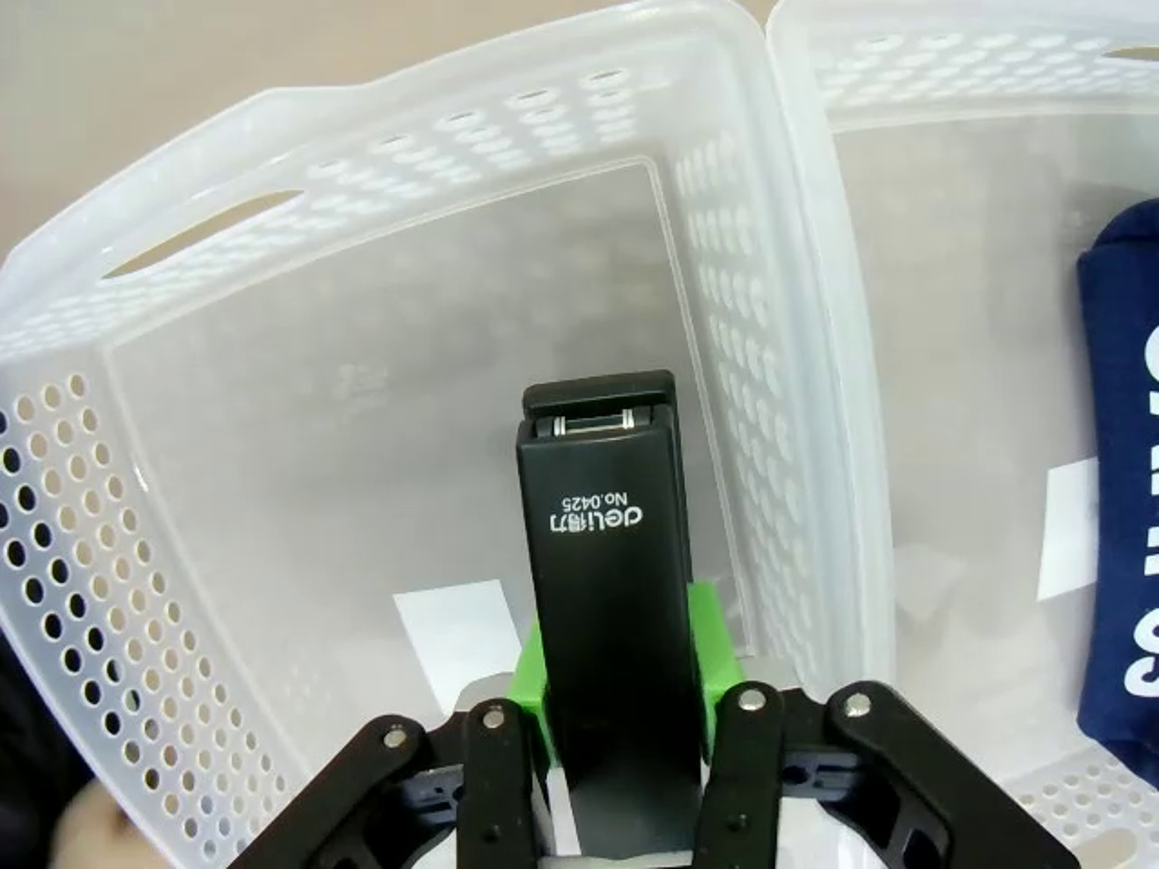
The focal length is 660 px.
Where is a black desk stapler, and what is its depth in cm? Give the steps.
Position in the image: (605, 598)
Opposite edges: (537, 623), (689, 609)
Apparent size = √((689 − 537)² + (623 − 609)²) = 153 px
Physical size ≈ 2.8 cm
Distance from the camera = focal length × physical size / apparent size = 660 × 2.8 / 153 = 12.1 cm
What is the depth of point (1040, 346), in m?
0.156
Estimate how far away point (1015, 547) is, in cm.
17.7
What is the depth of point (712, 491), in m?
0.177
